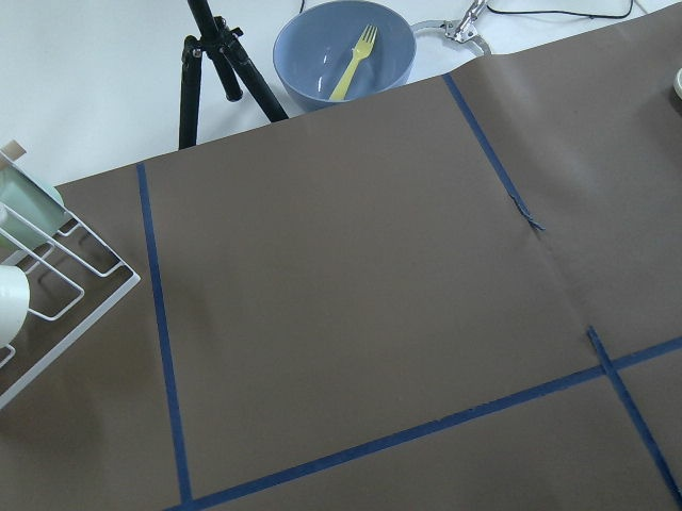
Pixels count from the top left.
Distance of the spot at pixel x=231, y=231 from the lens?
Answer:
55.2 centimeters
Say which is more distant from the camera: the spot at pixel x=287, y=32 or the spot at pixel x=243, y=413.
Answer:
the spot at pixel x=287, y=32
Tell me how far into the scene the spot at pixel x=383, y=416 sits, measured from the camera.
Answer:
45.5 centimeters
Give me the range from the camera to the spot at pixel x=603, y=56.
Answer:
62.4 centimeters
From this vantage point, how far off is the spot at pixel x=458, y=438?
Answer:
44.2 centimeters
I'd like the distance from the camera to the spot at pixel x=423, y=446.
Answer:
44.1 centimeters
